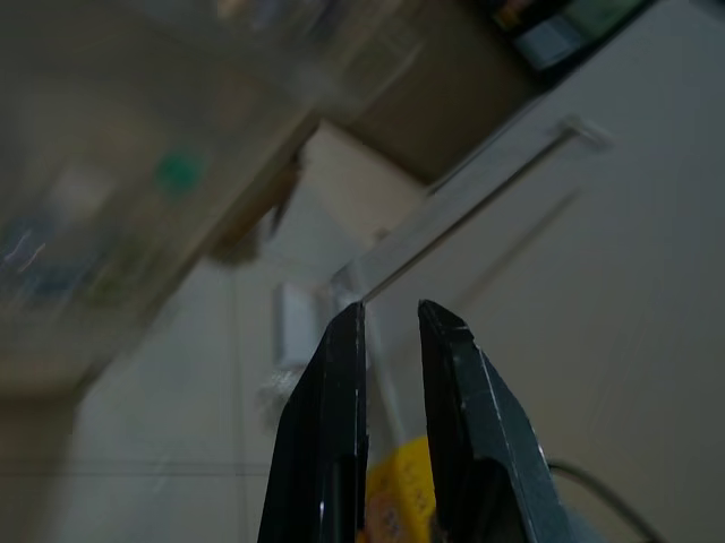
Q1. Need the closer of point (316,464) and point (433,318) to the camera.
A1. point (316,464)

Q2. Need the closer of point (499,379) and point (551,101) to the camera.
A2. point (499,379)

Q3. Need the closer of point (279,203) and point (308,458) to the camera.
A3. point (308,458)

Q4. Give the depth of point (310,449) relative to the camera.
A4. around 2.7 in

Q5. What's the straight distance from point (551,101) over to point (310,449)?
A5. around 43.0 in

